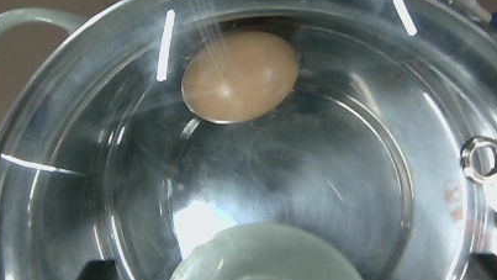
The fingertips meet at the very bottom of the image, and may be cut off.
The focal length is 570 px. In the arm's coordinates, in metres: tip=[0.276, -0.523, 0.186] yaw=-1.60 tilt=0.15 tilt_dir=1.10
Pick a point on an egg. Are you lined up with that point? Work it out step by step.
Egg: at (238, 79)
Where the gripper would land: (306, 159)
Offset right in the image ~ -0.030 m
Offset up in the image ~ 0.047 m
Image right, in the arm's axes = (cos(yaw), sin(yaw)) = (cos(-1.60), sin(-1.60)) = (-0.029, -1.000)
Image up, in the arm's axes = (-sin(yaw), cos(yaw)) = (1.000, -0.029)
Move = offset right * image right + offset up * image up = -0.030 * (-0.029, -1.000) + 0.047 * (1.000, -0.029) = (0.048, 0.029) m
New position = tip + move = (0.276, -0.523) + (0.048, 0.029) = (0.324, -0.494) m
Distance to move = sqrt(0.048**2 + 0.029**2) = 0.056 m
Lined up (within 0.02 m)? 0.056 >= 0.02, so no
